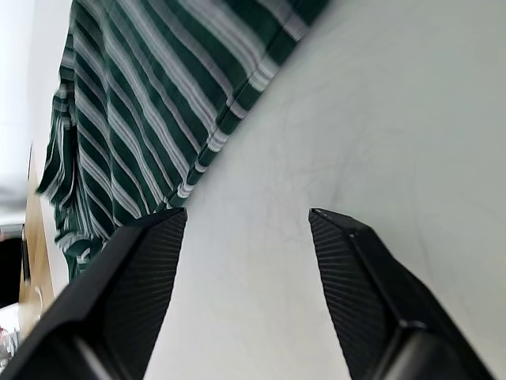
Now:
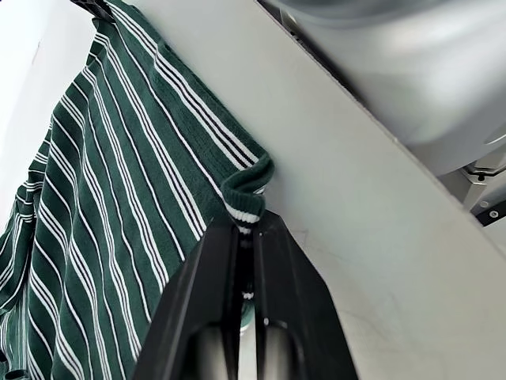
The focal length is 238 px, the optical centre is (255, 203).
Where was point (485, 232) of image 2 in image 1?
out of view
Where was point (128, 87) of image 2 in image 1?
out of view
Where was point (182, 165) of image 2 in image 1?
out of view
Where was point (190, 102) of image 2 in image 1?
out of view
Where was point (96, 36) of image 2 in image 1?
out of view
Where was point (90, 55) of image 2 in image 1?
out of view
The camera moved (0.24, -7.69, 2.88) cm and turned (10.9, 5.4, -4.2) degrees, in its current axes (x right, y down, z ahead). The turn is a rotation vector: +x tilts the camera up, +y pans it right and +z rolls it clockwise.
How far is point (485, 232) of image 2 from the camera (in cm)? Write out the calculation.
Same point in image 1: out of view, so can't triangulate
Estimated depth ≈ 6.6 cm
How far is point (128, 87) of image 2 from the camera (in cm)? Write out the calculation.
Same point in image 1: out of view, so can't triangulate
Estimated depth ≈ 17.6 cm
